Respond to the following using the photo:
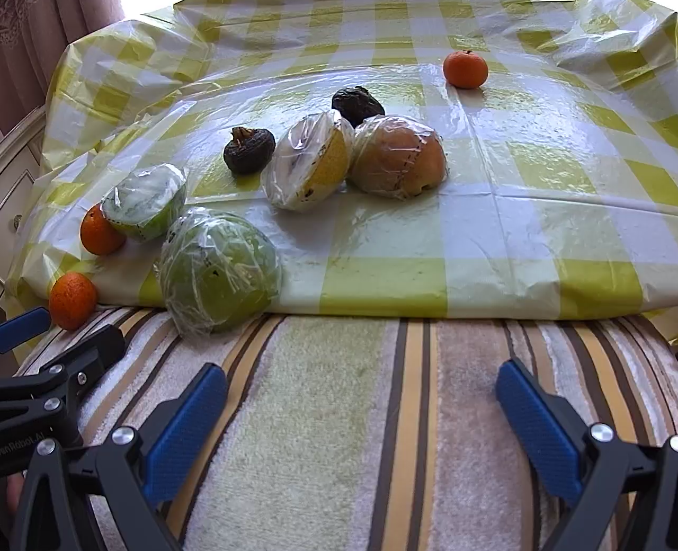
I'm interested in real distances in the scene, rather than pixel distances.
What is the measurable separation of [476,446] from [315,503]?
54 millimetres

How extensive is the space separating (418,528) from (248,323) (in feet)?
0.362

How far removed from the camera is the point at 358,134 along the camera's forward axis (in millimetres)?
178

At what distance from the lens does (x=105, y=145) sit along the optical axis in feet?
1.140

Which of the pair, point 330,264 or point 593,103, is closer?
point 330,264

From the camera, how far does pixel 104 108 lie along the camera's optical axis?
14.06 inches

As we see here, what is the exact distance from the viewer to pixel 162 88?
1.359 ft

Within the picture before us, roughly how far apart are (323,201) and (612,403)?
183 mm

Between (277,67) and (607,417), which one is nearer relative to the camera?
(607,417)

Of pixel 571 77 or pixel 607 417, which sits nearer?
pixel 607 417

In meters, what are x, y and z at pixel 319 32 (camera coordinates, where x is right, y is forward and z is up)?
(-0.042, 0.442, 0.413)

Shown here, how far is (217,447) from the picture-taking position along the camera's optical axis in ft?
0.315

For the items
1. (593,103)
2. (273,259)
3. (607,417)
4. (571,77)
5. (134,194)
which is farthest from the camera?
(571,77)

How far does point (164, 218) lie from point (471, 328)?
0.178 meters

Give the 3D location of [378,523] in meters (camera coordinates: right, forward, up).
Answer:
(0.010, 0.073, -0.071)

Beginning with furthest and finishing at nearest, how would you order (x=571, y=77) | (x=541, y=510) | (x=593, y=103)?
(x=571, y=77)
(x=593, y=103)
(x=541, y=510)

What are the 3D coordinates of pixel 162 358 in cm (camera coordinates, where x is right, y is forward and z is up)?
(-8.3, 13.4, -3.9)

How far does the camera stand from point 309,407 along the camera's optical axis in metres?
0.110

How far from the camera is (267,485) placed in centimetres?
8.5

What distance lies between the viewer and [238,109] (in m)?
0.307

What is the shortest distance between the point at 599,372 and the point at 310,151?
0.179 m

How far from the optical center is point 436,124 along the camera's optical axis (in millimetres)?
226

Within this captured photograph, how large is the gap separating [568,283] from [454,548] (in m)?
0.127
